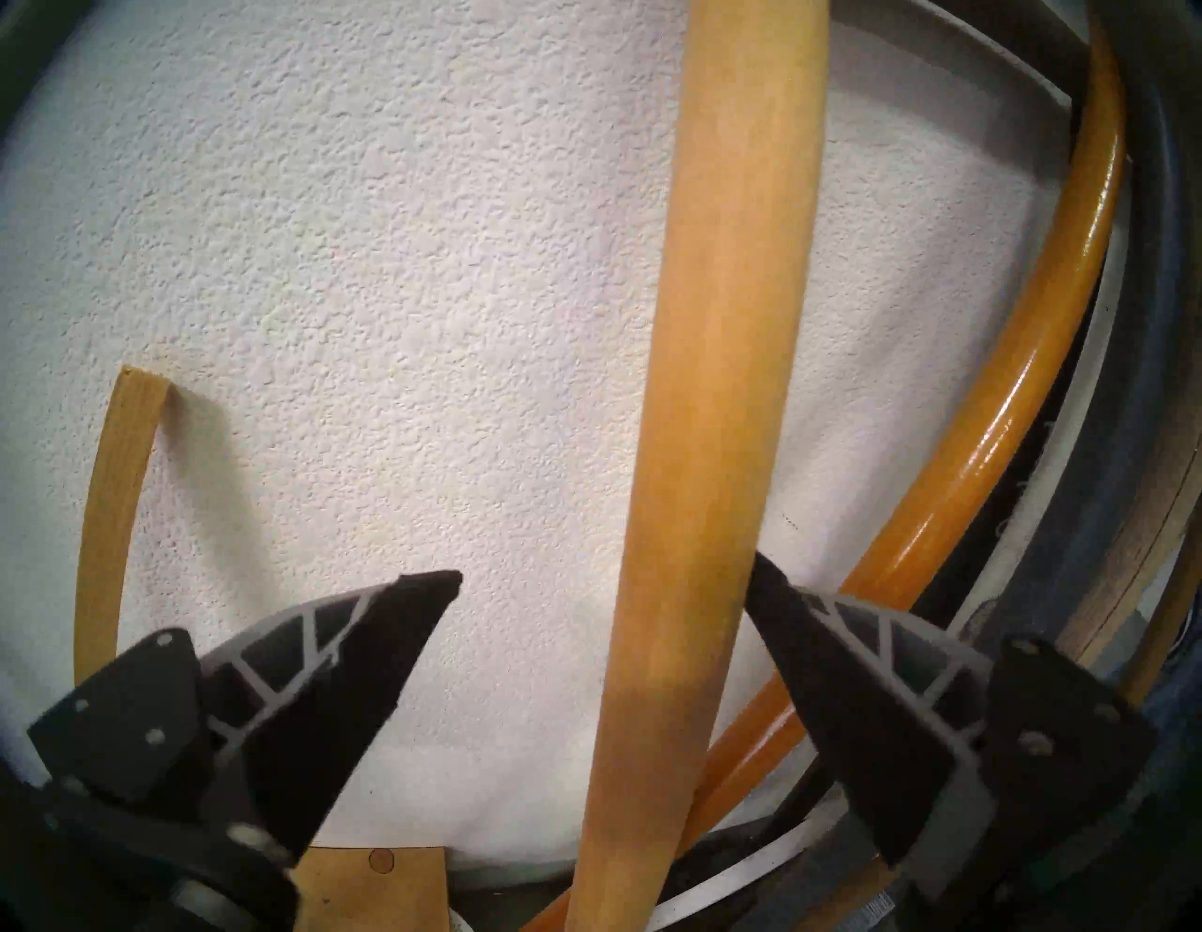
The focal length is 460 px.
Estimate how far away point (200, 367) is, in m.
0.151
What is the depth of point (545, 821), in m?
0.422
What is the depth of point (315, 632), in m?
0.074
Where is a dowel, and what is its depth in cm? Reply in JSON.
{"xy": [716, 390], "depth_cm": 9.1}
